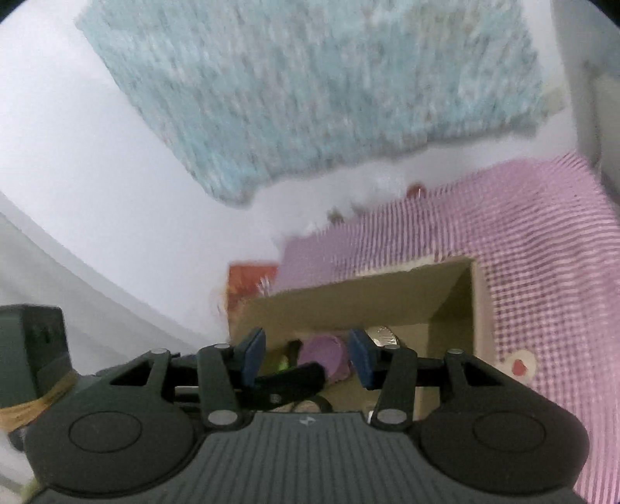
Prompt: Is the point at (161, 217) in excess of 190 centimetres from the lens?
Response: no

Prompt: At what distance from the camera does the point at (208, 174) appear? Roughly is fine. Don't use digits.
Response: one hundred four centimetres

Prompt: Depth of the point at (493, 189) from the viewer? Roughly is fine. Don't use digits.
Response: thirty-two centimetres

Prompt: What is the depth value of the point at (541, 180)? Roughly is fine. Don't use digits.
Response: twenty-six centimetres

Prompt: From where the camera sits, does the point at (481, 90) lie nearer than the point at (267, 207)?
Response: yes

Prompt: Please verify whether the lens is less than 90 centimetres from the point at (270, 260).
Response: no

